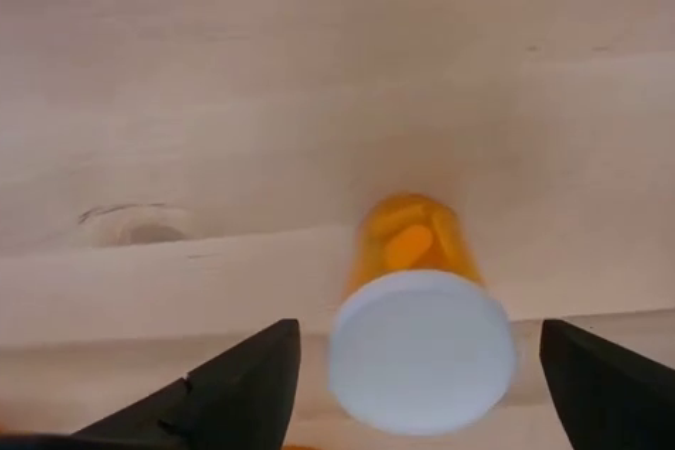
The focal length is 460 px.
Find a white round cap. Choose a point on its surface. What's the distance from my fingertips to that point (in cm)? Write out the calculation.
Where the fingertips would meet: at (427, 337), depth ≈ 10.9 cm
White round cap: at (422, 348), depth ≈ 10.6 cm
Ahead = object depth − fingertip depth = 10.6 − 10.9 = -0.3 cm
Right of the fingertips ≈ -0.1 cm
Down from the fingertips ≈ 0.2 cm
Total distance = √(ahead² + right² + down²) = √((-0.3)² + (-0.1)² + 0.2²) = 0.4 cm
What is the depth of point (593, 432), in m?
0.09
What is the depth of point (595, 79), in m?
0.14
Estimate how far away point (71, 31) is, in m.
0.14
